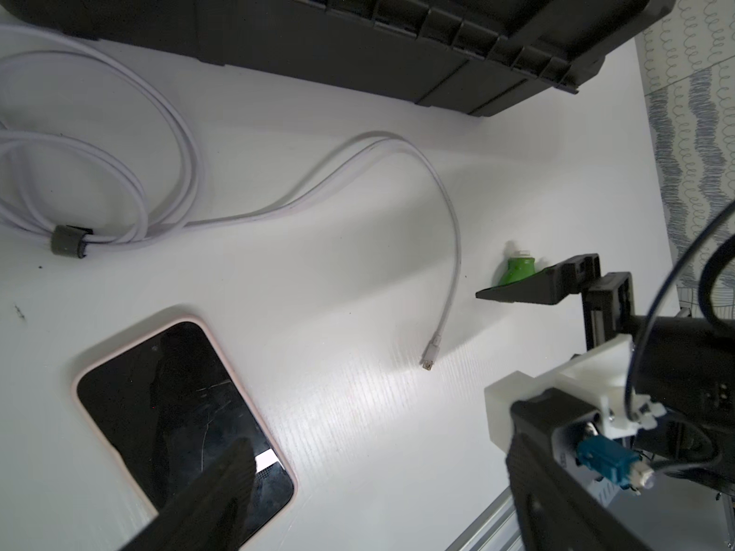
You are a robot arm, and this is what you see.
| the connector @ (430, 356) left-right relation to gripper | right |
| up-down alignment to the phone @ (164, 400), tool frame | down 6.7 cm |
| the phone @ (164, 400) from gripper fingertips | 17.1 cm |
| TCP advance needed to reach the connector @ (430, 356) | 17.4 cm |
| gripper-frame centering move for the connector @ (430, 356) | right 4.6 cm / down 11.4 cm |
